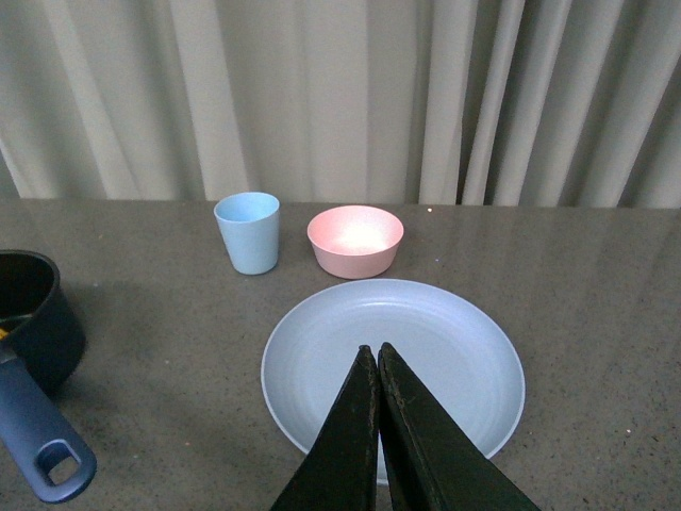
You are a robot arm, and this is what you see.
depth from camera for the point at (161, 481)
It's about 313mm away.
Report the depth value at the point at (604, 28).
The camera is 524mm from the point at (604, 28).
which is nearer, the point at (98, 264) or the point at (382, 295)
Should be the point at (382, 295).
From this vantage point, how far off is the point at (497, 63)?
Around 545mm.
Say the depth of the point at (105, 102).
The point at (105, 102) sits about 608mm away.
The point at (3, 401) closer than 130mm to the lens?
nope
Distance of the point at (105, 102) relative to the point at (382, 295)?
Roughly 491mm in a straight line.
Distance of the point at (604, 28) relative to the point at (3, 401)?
I'd say 711mm.
